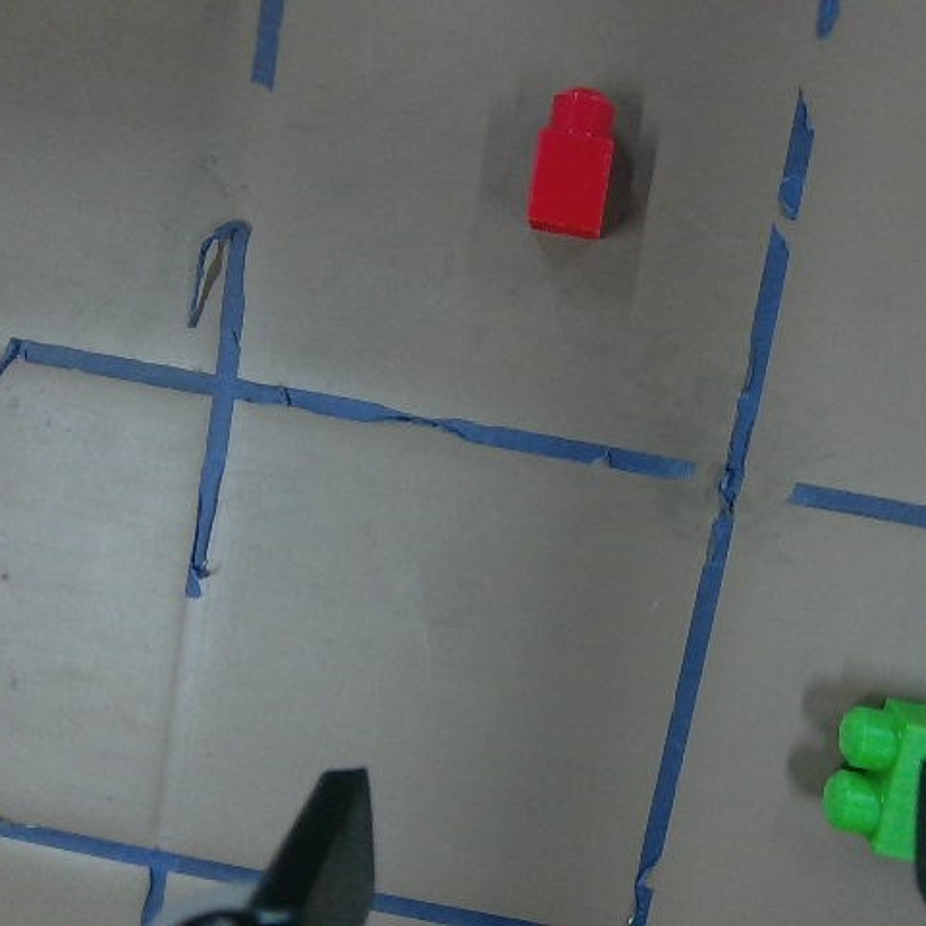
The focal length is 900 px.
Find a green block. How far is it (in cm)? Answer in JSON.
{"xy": [871, 795], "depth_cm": 40.4}
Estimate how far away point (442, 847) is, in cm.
44.2
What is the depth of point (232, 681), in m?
0.435
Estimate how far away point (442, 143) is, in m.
0.396
